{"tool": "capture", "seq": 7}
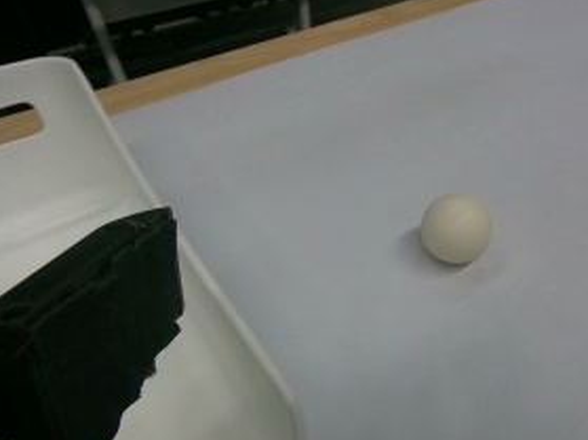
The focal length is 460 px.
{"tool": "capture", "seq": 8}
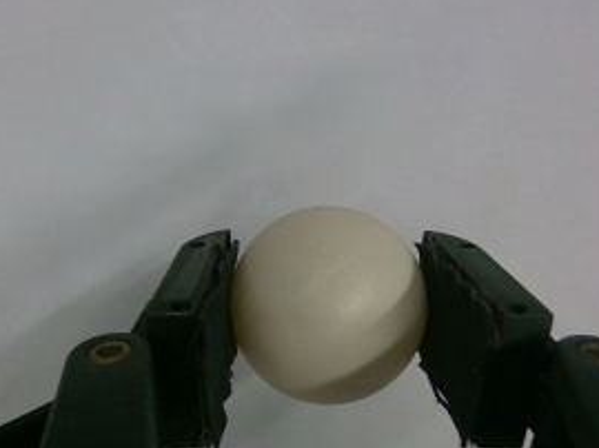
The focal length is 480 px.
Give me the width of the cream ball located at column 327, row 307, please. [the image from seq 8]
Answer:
34 millimetres
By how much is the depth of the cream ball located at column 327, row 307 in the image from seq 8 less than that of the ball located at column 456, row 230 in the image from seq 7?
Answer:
173 millimetres
